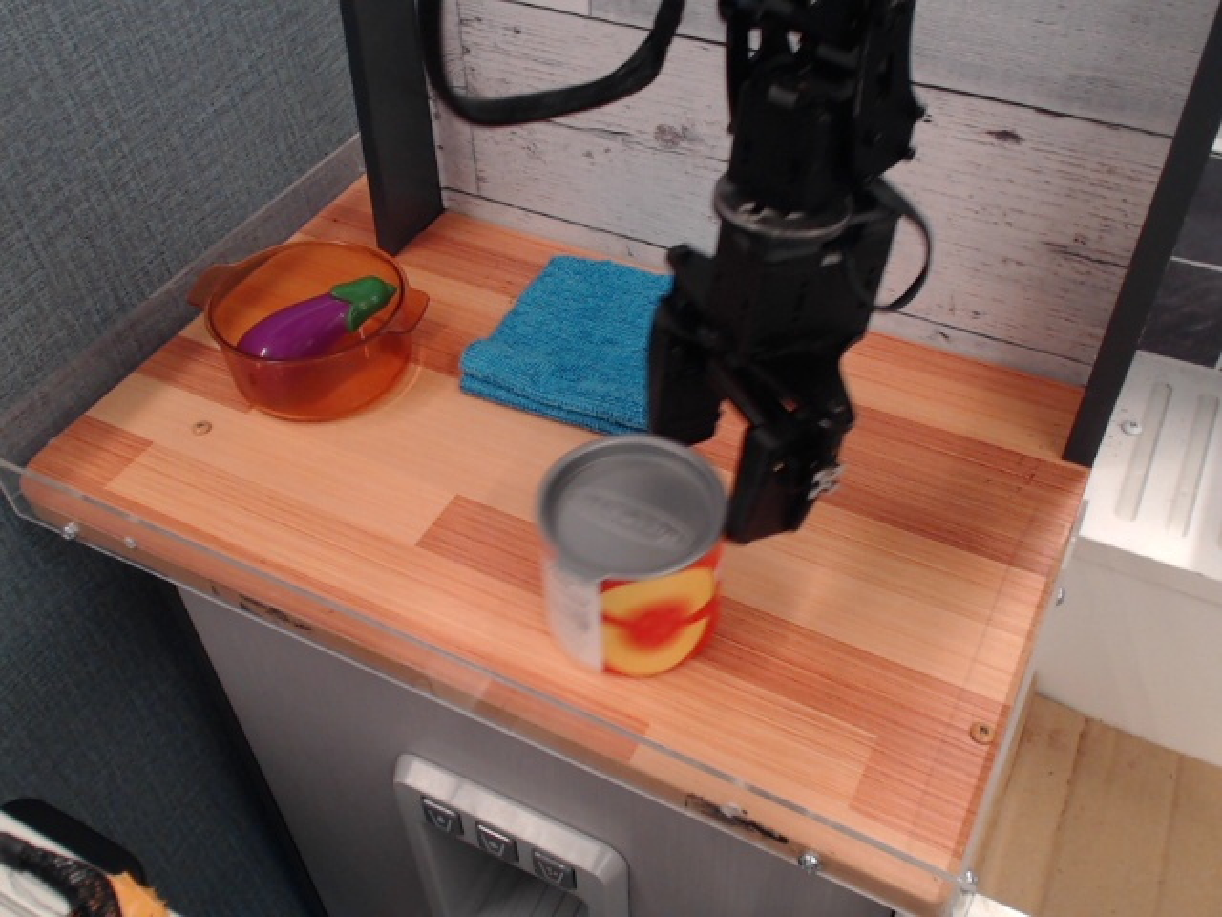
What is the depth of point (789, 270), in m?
0.337
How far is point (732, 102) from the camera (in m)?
0.329
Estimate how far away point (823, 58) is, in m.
0.329
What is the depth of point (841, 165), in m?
0.321
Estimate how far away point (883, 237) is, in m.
0.345
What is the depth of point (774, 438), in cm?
34.5
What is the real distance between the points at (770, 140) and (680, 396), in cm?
11.5
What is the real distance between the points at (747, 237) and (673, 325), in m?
0.061
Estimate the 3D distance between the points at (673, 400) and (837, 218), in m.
0.104
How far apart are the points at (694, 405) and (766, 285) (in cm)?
8.6
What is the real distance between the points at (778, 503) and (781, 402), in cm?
3.4
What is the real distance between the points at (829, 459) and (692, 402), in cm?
8.1
